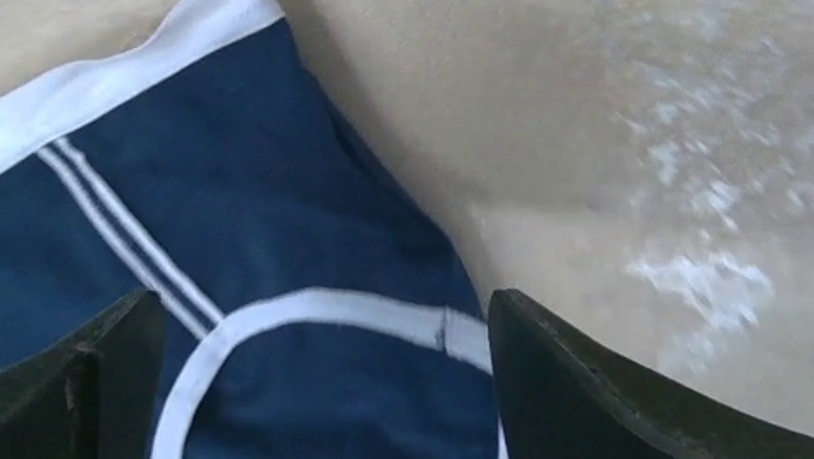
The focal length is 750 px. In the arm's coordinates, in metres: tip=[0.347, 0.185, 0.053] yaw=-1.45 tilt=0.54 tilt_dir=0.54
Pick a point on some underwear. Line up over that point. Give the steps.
Underwear: pixel (170, 172)
Going straight down, the gripper lands at: (359, 237)
Offset right in the picture ≈ -0.048 m
Offset up in the picture ≈ 0.013 m
Picture right, in the arm's axes = (cos(yaw), sin(yaw)) = (cos(-1.45), sin(-1.45)) = (0.121, -0.993)
Picture up, in the arm's axes = (-sin(yaw), cos(yaw)) = (0.993, 0.121)
Move = offset right × picture right + offset up × picture up = -0.048 × (0.121, -0.993) + 0.013 × (0.993, 0.121) = (0.007, 0.049) m
Goal = tip + move = (0.347, 0.185) + (0.007, 0.049) = (0.354, 0.234) m
Length of the move = √(0.007² + 0.049²) = 0.049 m
Lined up before the move (within 0.02 m)? 0.049 ≥ 0.02, so no
